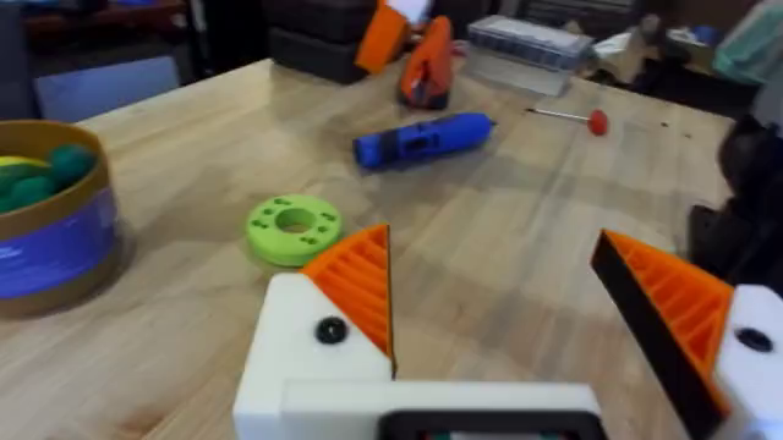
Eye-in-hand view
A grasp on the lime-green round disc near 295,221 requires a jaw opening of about 8.4 cm.
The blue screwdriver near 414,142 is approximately 4.4 cm in width.
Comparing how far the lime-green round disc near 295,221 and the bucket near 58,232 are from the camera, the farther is the lime-green round disc.
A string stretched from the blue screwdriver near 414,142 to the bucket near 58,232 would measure 36.4 cm.
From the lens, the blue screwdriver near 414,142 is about 53.8 cm away.
